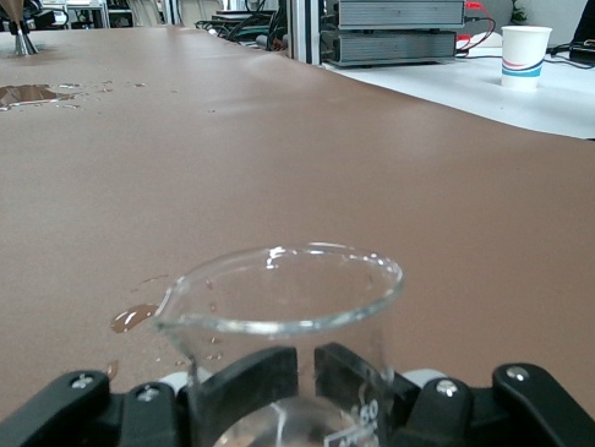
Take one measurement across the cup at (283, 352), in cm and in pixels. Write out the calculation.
Real size ≈ 4.5 cm
Opposite edges: (183, 352), (386, 352)
Size in pixels = 386 − 183 = 203 px
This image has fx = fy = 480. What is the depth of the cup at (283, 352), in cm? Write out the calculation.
Depth = focal length × real size ÷ size in pixels = 480 × 4.5 ÷ 203 = 10.6 cm
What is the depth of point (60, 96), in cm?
58.8
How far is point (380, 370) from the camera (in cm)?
10.7
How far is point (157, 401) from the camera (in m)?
0.108
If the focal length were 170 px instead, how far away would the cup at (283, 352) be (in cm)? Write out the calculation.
Depth = focal length × real size ÷ size in pixels = 170 × 4.5 ÷ 203 = 3.8 cm
